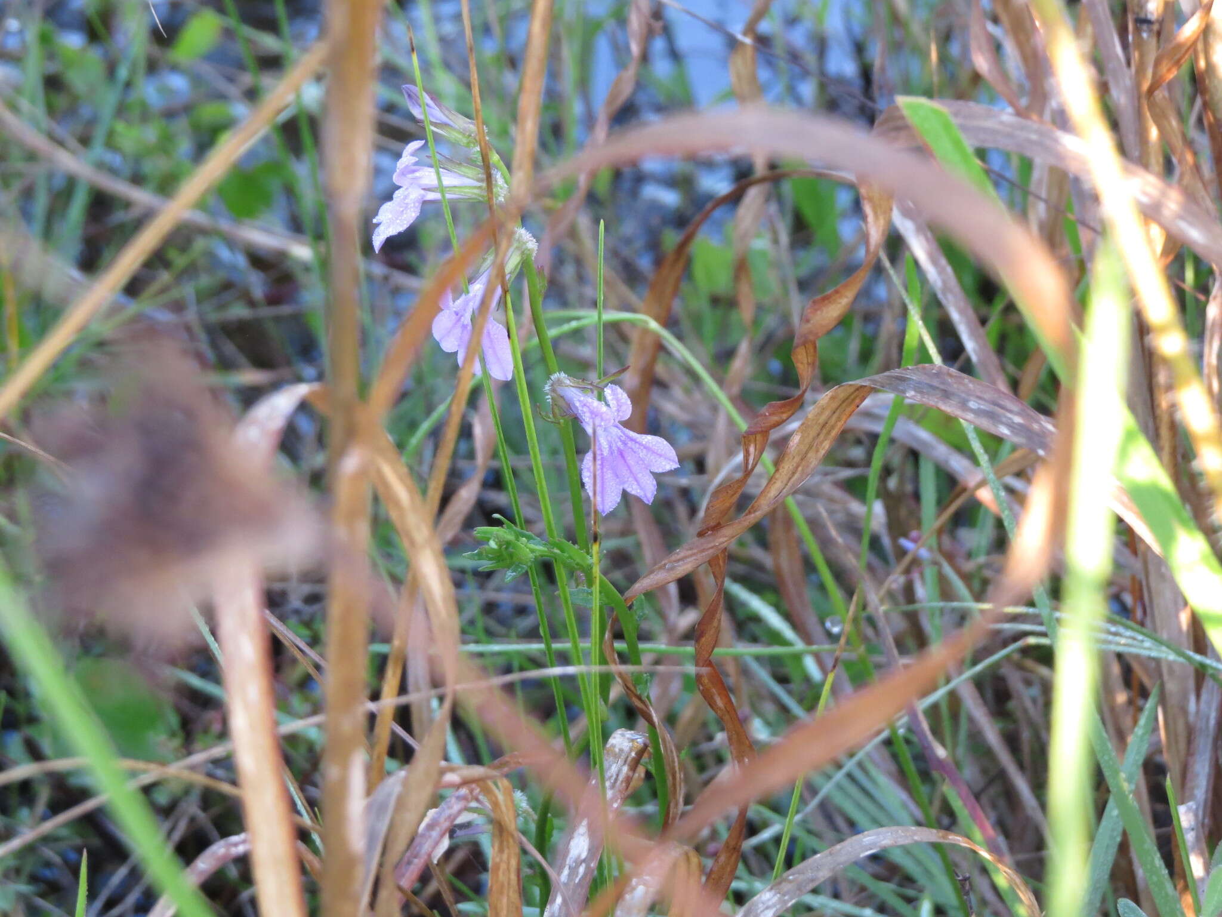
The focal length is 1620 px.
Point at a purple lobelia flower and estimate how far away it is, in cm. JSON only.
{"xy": [611, 442], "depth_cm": 26.2}
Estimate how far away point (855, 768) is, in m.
0.330
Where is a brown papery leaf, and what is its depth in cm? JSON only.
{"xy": [826, 431], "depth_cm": 23.9}
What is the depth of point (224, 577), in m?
0.155
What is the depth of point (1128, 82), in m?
0.280
